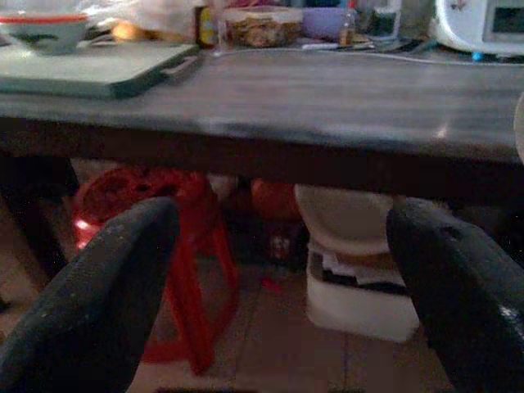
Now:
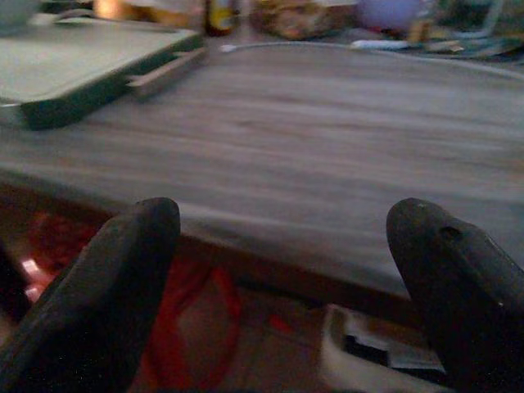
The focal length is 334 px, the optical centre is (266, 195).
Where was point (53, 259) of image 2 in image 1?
[98, 216]
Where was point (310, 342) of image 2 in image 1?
[297, 297]
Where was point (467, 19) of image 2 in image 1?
[379, 28]
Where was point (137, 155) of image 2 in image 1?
[183, 105]
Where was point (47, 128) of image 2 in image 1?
[126, 98]
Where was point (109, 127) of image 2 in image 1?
[160, 95]
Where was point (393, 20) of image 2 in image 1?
[329, 31]
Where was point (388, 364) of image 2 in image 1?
[356, 284]
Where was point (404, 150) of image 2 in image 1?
[328, 94]
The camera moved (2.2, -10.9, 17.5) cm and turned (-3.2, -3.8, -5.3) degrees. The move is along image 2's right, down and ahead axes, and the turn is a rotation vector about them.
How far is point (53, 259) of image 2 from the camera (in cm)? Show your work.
Same point in image 1: (98, 216)
Lens distortion: small
Without the rotation = (98, 216) rotated by (3.2, 3.8, 5.3) degrees = (125, 183)
Parallax in y = 183 - 259 = -76 px
Pixels from centre = 183 - 195 = -12 px
Depth = (focal length · move down - pixels from centre · move ahead) / parallax = (334 · (-10.9) - (-12) · 17.5) / (-76) = (-3640.6 - (-210)) / (-76) = -3430.6 / (-76) = 45.1 cm
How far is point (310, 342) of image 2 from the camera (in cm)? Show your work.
Same point in image 1: (297, 297)
Lens distortion: small
Without the rotation = (297, 297) rotated by (3.2, 3.8, 5.3) degrees = (310, 281)
Parallax in y = 281 - 342 = -61 px
Pixels from centre = 281 - 195 = 86 px
Depth = (focal length · move down - pixels from centre · move ahead) / parallax = (334 · (-10.9) - 86 · 17.5) / (-61) = (-3640.6 - 1505) / (-61) = -5145.6 / (-61) = 84.4 cm
